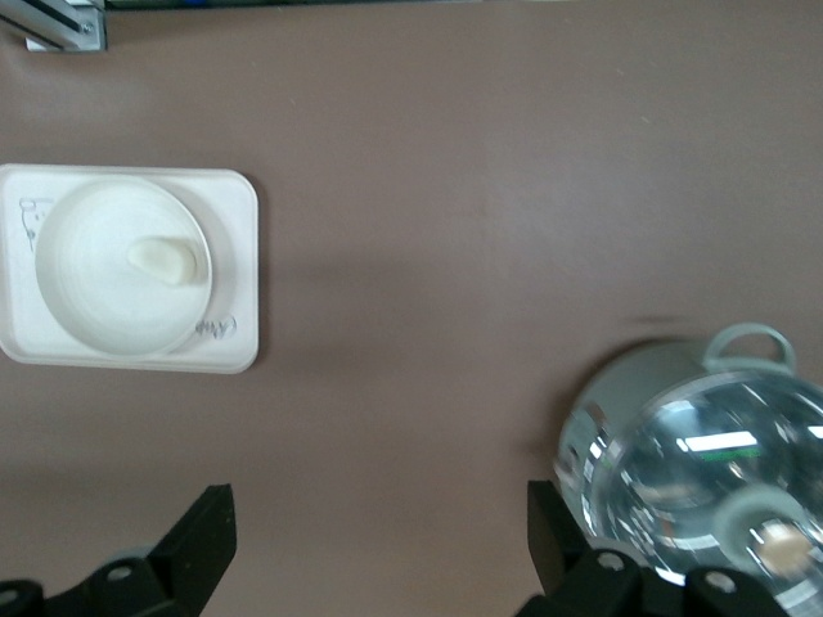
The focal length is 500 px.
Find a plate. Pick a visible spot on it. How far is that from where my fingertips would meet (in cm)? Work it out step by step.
Where the fingertips would meet: pixel (381, 491), depth ≈ 16.4 cm
Plate: pixel (121, 311), depth ≈ 56.7 cm
Ahead = object depth - fingertip depth = 56.7 - 16.4 = 40.3 cm
Right of the fingertips ≈ -32.5 cm
Down from the fingertips ≈ -5.8 cm
Straight-line distance = sqrt(ahead^2 + right^2 + down^2) = sqrt(40.3^2 + (-32.5)^2 + (-5.8)^2) = 52.1 cm
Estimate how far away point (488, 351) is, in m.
0.549
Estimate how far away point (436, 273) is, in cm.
54.1
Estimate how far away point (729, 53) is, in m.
0.492
